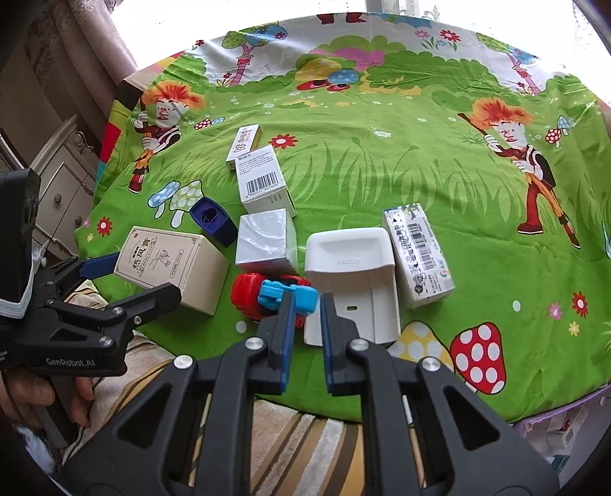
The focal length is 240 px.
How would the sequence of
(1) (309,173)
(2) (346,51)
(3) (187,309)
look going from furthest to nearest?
1. (2) (346,51)
2. (1) (309,173)
3. (3) (187,309)

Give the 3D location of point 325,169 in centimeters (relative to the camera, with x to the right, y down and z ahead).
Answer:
(1.8, -7.1, 24.0)

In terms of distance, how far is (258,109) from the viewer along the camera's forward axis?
349 millimetres

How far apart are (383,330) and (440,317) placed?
45mm

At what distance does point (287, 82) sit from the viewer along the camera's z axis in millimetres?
374

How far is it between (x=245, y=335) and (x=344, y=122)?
275 mm

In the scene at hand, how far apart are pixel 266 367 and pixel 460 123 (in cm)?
35.6

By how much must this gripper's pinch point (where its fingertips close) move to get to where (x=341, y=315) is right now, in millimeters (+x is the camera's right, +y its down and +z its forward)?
(22, 20, 32)

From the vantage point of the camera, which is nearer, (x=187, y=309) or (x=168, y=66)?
(x=187, y=309)

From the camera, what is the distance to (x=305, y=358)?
5.88 inches

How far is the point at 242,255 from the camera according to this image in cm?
16.4

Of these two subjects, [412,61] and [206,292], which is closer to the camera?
[206,292]

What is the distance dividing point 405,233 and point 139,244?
21.6 cm

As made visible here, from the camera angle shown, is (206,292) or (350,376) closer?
(350,376)

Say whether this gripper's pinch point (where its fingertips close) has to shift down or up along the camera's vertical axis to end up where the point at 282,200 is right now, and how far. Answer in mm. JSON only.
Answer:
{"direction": "up", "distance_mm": 66}

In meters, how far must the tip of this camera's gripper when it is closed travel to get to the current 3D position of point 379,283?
0.053

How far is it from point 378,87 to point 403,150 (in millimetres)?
180

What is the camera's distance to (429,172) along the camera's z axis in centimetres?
21.3

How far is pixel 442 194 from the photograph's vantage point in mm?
197

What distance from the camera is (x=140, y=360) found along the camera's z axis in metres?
0.128

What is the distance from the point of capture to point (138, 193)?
28.3cm

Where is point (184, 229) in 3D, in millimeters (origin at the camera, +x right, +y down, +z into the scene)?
(-138, -9, 235)

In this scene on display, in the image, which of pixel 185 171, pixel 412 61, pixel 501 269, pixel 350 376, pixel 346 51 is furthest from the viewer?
pixel 346 51

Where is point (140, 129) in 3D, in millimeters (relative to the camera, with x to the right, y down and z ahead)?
(-310, -199, 316)

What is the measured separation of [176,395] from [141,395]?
0.013 metres

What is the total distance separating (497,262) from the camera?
153 mm

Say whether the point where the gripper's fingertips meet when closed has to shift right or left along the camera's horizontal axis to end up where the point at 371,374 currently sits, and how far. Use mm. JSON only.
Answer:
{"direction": "right", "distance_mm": 18}
